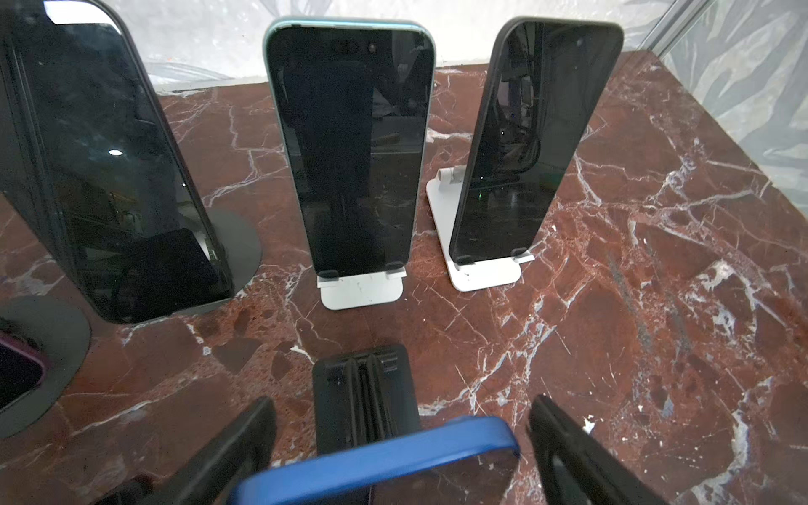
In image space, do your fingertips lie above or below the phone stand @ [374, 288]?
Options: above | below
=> below
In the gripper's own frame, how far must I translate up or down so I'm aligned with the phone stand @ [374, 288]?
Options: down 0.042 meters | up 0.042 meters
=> down 0.042 meters
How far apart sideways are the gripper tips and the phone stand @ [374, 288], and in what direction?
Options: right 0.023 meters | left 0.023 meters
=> left 0.023 meters
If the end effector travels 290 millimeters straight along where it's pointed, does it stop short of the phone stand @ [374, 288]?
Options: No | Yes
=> No
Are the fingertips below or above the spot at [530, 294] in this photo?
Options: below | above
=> below
